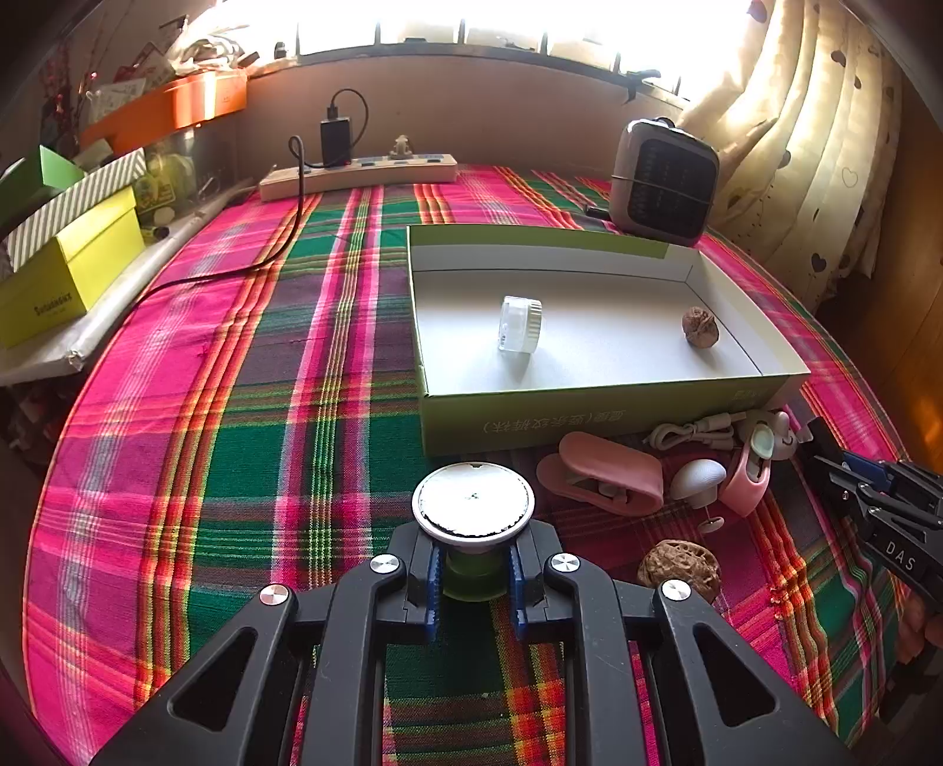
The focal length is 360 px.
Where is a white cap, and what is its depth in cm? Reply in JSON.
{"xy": [518, 330], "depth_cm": 16.4}
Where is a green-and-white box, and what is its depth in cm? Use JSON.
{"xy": [613, 365], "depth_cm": 18.6}
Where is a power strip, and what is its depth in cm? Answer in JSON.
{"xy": [424, 168], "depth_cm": 37.7}
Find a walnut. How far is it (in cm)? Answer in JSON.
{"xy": [672, 560], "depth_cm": 9.5}
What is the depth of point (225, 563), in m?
0.103
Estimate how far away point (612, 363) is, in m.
0.187
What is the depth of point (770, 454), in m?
0.127
